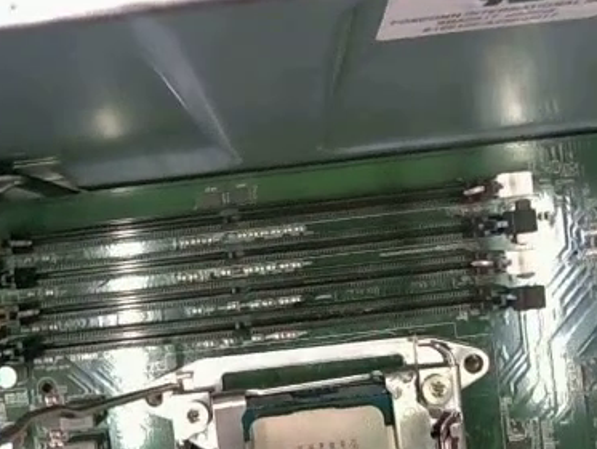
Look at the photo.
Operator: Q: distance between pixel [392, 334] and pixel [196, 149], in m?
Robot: 0.079 metres
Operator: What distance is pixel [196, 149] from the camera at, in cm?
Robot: 16.3 centimetres
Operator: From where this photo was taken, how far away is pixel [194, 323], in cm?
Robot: 18.7 centimetres
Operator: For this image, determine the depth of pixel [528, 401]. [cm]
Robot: 18.8 centimetres
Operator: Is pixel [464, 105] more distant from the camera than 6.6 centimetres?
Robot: Yes
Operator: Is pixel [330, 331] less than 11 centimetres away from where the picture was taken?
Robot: No
